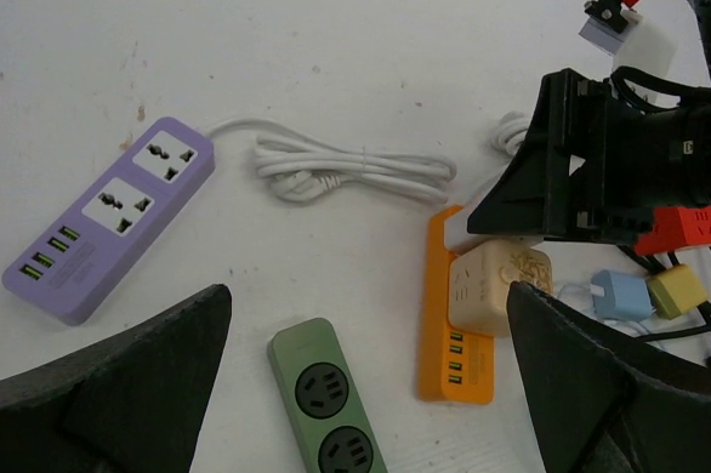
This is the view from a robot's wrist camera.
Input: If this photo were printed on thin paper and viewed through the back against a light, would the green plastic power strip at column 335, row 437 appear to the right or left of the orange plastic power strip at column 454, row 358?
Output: Right
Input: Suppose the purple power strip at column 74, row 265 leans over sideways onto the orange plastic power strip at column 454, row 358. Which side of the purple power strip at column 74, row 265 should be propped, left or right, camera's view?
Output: Right
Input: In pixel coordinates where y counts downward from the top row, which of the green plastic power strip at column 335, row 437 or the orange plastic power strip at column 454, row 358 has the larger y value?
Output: The green plastic power strip
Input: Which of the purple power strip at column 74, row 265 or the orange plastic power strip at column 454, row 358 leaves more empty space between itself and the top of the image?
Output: The orange plastic power strip
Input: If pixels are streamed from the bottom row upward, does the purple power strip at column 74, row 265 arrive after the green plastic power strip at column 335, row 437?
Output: Yes
